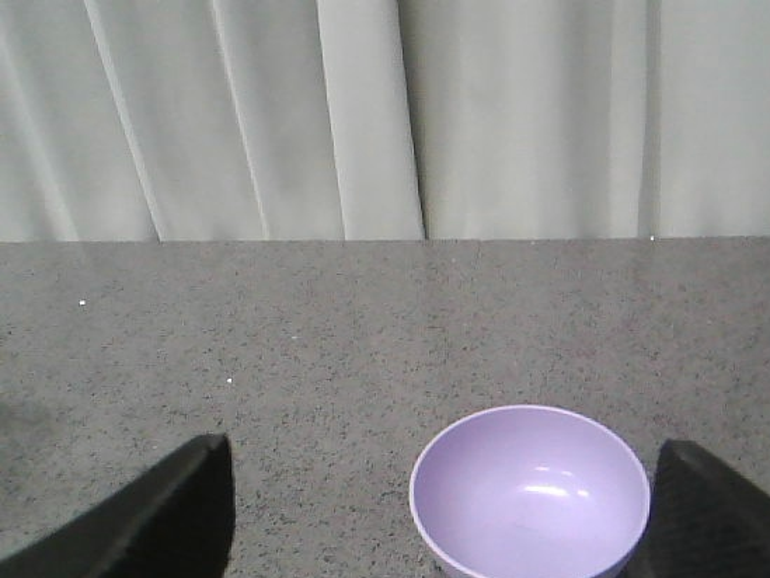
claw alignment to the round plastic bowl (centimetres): right 5.5, then down 19.6
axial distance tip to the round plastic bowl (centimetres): 25.9
